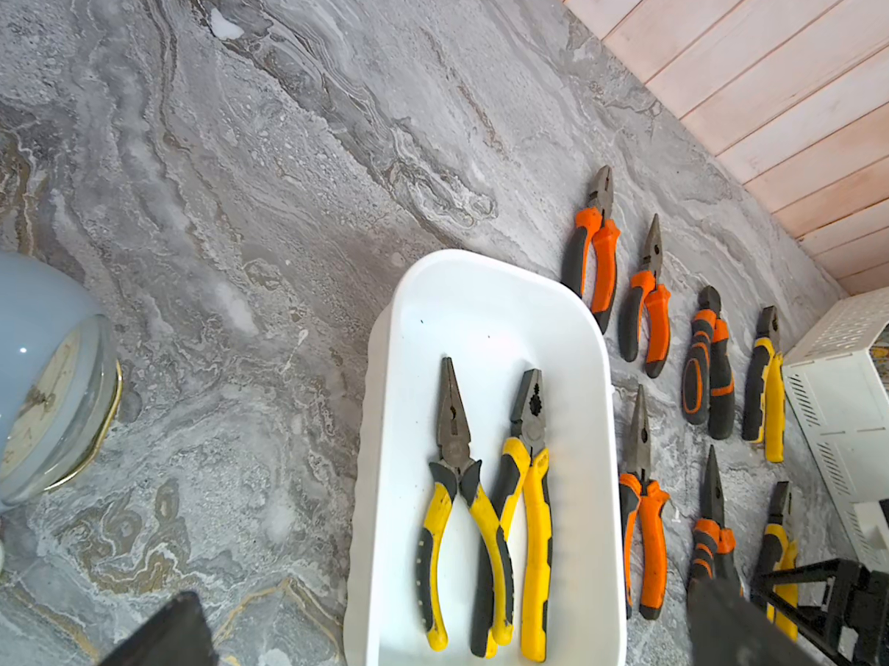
Query: depth from camera for the orange pliers @ column 597, row 232
In inches, please.
Result: 17.2
Query: is the white storage box @ column 470, row 309 on the gripper's right side
Result: yep
Query: Left or right: where is the orange pliers @ column 597, row 232 relative to the jaws?
Result: right
Query: how far do I still have to push forward to be even with the white storage box @ column 470, row 309
In inches, please.
Result: 9.9
